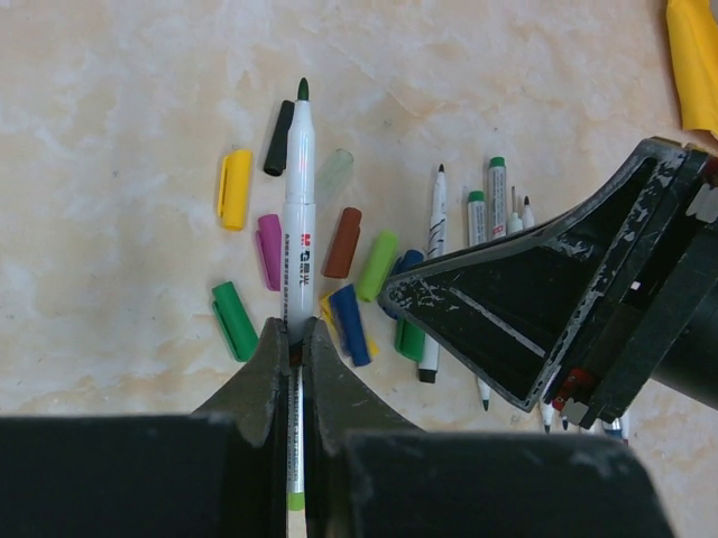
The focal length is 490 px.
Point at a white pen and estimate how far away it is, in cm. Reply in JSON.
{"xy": [427, 370], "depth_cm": 27.3}
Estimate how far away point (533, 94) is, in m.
0.35
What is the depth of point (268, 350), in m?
0.11
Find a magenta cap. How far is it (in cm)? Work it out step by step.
Pixel: (268, 223)
Opposite edges: (268, 214), (268, 288)
Apparent span = 288 - 214 = 74 px
Physical span ~ 3.8 cm
Distance = focal length * physical span / apparent span = 490 * 3.8 / 74 = 25.2 cm
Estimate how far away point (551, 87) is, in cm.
36.1
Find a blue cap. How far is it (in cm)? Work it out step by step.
Pixel: (344, 307)
Opposite edges: (340, 289), (357, 365)
Apparent span = sqrt((357 - 340)**2 + (365 - 289)**2) = 78 px
Physical span ~ 4.2 cm
Distance = focal length * physical span / apparent span = 490 * 4.2 / 78 = 26.4 cm
